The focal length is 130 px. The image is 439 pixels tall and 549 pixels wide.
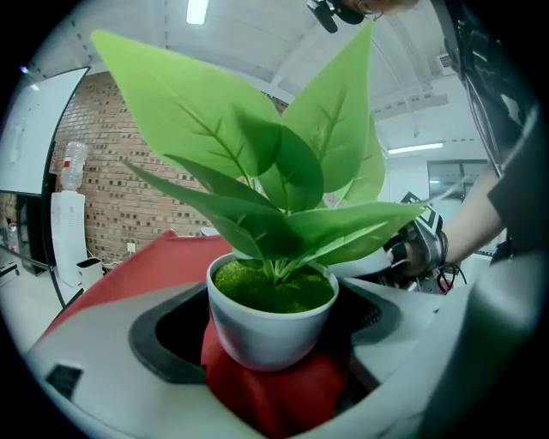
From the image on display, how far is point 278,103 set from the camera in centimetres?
155.0

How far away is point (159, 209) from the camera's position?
1.042 meters

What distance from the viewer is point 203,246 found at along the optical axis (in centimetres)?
35.7

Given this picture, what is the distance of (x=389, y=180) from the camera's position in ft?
10.182

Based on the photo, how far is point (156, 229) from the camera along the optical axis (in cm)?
103.7

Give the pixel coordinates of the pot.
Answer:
[269, 326]

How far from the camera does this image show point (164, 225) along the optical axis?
1074mm
